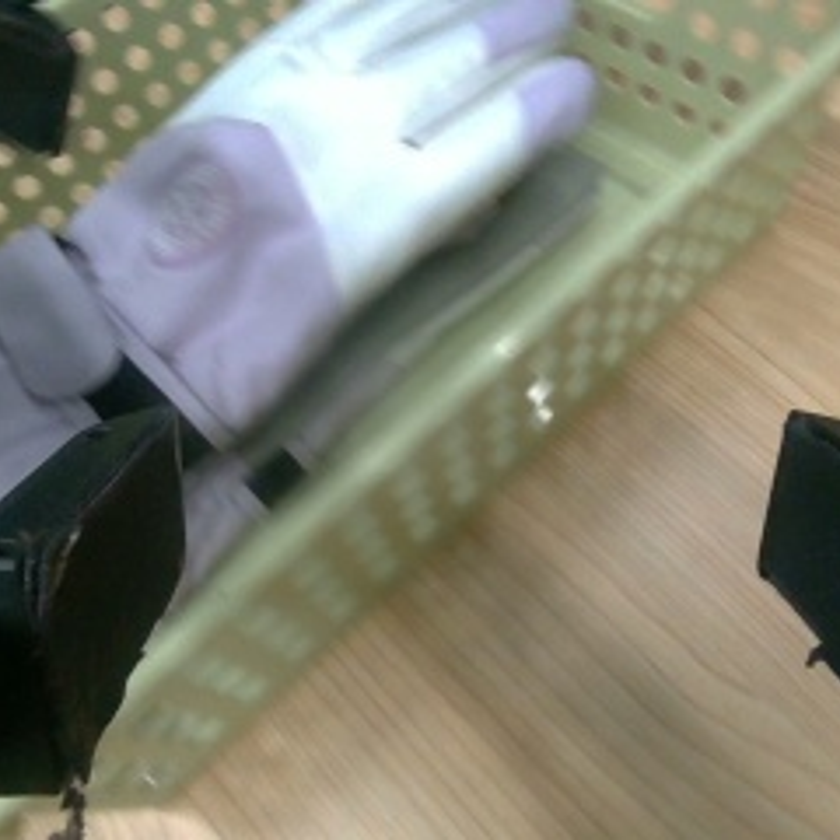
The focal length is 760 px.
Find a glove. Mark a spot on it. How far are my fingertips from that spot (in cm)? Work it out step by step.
Where the fingertips would meet: pixel (457, 463), depth ≈ 11.2 cm
Glove: pixel (390, 106), depth ≈ 20.6 cm
Ahead = object depth − fingertip depth = 20.6 − 11.2 = 9.4 cm
Right of the fingertips ≈ -1.1 cm
Down from the fingertips ≈ -9.1 cm
Total distance = √(ahead² + right² + down²) = √(9.4² + (-1.1)² + (-9.1)²) = 13.1 cm
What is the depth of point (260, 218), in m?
0.19
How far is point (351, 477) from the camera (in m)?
0.15
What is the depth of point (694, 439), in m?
0.22
